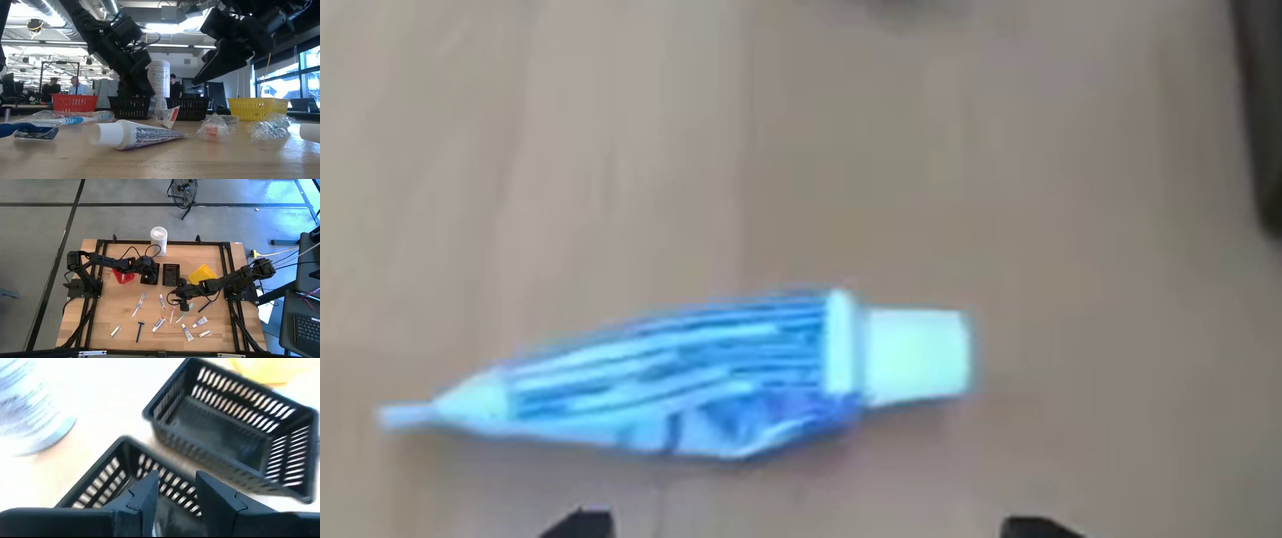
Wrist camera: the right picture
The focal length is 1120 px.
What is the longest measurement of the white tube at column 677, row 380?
~0.092 metres
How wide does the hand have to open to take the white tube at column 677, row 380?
~0.024 metres
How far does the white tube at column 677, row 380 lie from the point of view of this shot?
~0.185 metres
